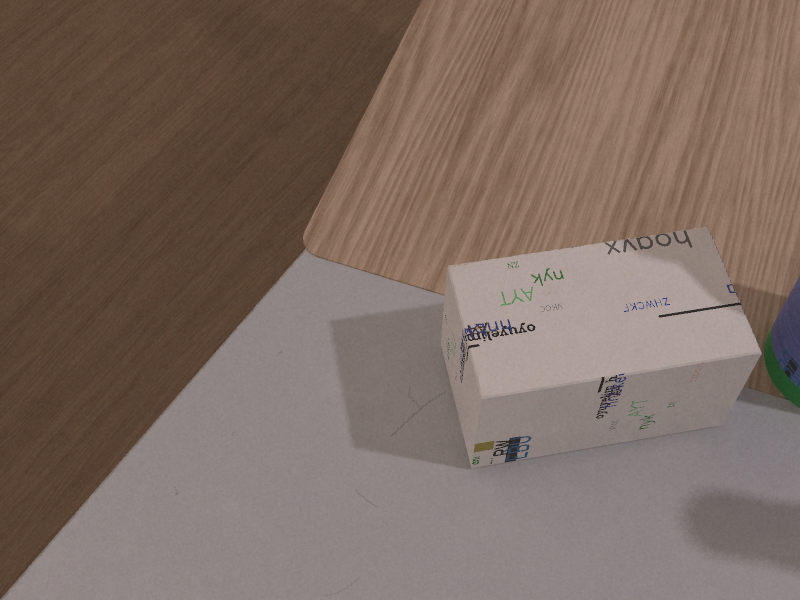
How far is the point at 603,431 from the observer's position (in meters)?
0.55

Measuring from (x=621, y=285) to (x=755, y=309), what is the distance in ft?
0.40

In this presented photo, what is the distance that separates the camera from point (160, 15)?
207.8 cm

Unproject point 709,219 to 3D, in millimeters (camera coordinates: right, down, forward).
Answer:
(178, -46, 646)

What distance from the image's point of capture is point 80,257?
69.88 inches

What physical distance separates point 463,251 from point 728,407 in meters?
0.17

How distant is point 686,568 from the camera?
533 millimetres

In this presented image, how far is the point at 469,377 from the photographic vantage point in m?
0.52

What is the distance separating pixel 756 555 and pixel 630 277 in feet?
0.48

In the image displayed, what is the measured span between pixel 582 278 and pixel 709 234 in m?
0.07

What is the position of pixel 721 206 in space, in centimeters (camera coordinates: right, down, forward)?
(18.7, -5.4, 65.1)

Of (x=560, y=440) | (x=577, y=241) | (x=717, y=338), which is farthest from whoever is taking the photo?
(x=577, y=241)

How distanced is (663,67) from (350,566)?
1.245 feet

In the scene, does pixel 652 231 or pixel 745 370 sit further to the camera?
pixel 652 231

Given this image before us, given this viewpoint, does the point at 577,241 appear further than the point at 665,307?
Yes

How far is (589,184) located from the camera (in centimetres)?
65.9

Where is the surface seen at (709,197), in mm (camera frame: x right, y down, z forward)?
(181, -60, 655)

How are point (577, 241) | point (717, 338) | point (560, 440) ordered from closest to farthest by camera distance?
1. point (717, 338)
2. point (560, 440)
3. point (577, 241)

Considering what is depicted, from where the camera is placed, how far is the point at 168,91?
6.473 ft

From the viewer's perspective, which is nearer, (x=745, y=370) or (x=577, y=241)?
(x=745, y=370)

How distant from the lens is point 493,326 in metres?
0.52

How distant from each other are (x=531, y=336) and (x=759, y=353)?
0.10 metres

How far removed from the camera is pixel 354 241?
0.63 meters
